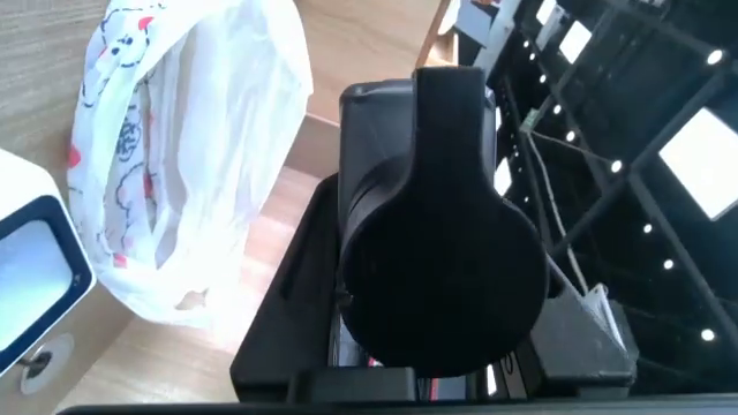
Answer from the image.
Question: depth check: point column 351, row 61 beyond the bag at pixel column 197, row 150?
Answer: Yep.

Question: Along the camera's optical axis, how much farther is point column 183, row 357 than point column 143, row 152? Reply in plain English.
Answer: Point column 183, row 357 sits 10.8 centimetres further back.

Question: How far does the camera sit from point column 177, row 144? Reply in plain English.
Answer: 42.9 centimetres from the camera.

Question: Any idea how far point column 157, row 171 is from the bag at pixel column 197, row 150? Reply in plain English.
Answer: It comes to 4.9 centimetres.

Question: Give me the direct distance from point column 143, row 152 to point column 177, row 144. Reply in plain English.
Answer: approx 4.8 centimetres

